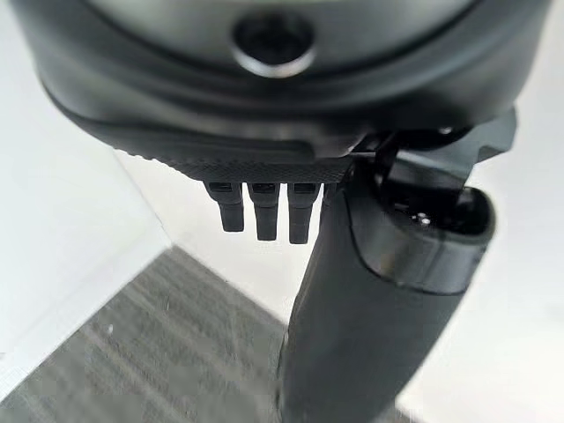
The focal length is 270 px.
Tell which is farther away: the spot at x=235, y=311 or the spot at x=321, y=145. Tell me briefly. My answer is the spot at x=235, y=311.
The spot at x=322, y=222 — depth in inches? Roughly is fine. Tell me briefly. 3 inches, roughly.
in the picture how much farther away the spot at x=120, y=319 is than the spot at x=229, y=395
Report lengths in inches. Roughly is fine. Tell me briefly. 3 inches.
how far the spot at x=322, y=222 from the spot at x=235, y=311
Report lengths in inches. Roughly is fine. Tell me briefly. Just about 23 inches.
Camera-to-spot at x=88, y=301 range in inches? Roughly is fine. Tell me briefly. Roughly 23 inches.
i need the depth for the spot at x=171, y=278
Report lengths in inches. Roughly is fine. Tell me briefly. Roughly 25 inches.
